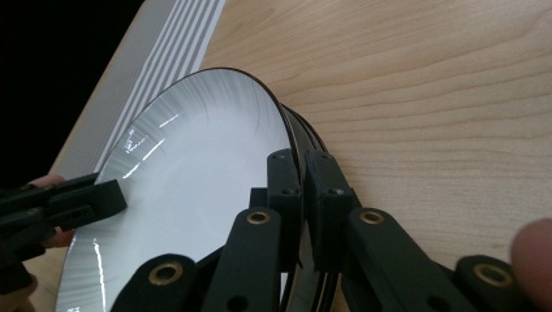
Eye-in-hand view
farther one between point (246, 66) and point (535, 131) ... Point (246, 66)
farther one between point (428, 109) and point (544, 124) ... Point (428, 109)
farther one between point (497, 174) and point (500, 21) ... Point (500, 21)
camera range to point (504, 79) ... 5.0 inches
Distance (point (428, 109), point (504, 79)) ... 1.3 inches
